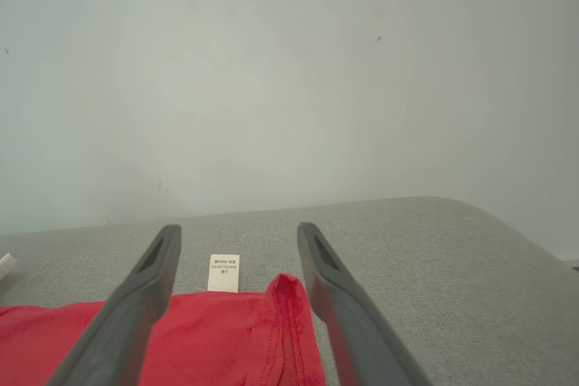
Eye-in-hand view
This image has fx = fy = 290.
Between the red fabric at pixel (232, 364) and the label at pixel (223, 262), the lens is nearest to the red fabric.
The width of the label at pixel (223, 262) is 2.5 centimeters.
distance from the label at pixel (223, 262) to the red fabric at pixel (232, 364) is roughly 8.7 centimeters
